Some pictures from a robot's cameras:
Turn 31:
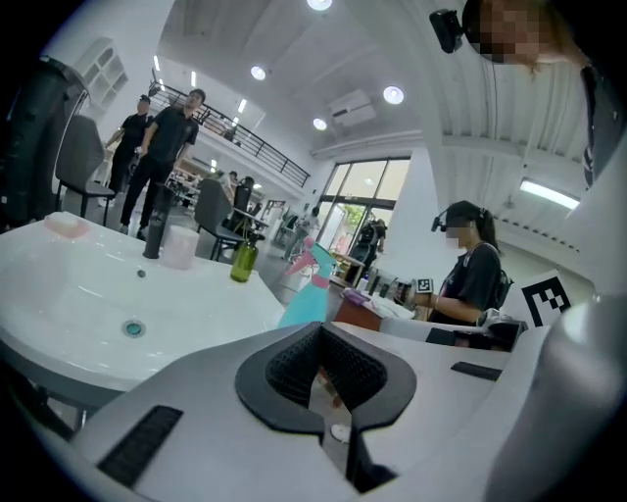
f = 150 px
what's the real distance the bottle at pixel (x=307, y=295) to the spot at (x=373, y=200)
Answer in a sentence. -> The bottle at pixel (x=307, y=295) and the spot at (x=373, y=200) sit about 4.52 meters from each other.
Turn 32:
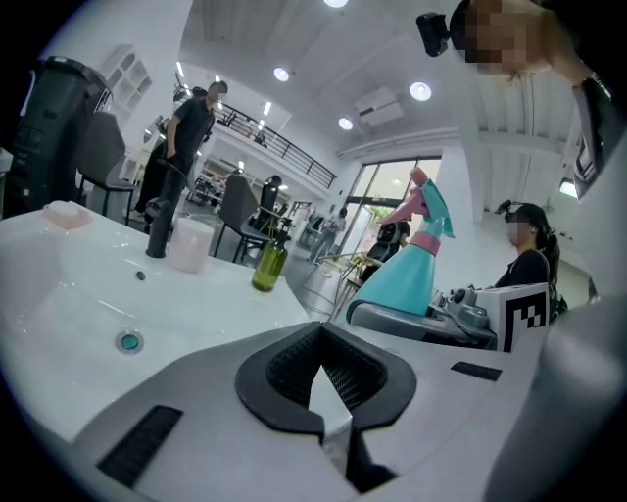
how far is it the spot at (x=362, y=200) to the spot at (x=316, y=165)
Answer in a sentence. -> The actual distance between the spot at (x=362, y=200) and the spot at (x=316, y=165) is close to 2.30 meters.
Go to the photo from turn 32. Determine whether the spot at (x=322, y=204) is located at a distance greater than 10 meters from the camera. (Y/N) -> N.
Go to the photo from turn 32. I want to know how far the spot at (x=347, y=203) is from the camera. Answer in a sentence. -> The depth at the spot at (x=347, y=203) is 5.34 meters.
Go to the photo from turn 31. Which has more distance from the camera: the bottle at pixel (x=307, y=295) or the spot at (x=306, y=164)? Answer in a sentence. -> Of the pair the spot at (x=306, y=164) and the bottle at pixel (x=307, y=295), the one farther out is the spot at (x=306, y=164).
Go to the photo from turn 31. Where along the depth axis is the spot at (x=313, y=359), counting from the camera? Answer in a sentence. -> The picture puts the spot at (x=313, y=359) at a depth of 0.09 meters.
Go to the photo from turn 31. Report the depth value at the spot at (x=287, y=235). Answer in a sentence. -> The distance between the lens and the spot at (x=287, y=235) is 4.67 meters.
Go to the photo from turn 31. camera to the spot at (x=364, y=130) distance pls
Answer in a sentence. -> Relative to the camera, the spot at (x=364, y=130) sits at a depth of 4.02 meters.
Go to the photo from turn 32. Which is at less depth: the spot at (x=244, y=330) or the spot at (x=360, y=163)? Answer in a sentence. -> Comparing the spot at (x=244, y=330) with the spot at (x=360, y=163), the nearer to the camera is the spot at (x=244, y=330).
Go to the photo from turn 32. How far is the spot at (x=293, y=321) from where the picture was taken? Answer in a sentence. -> From where the picture was taken, the spot at (x=293, y=321) is about 0.28 meters away.
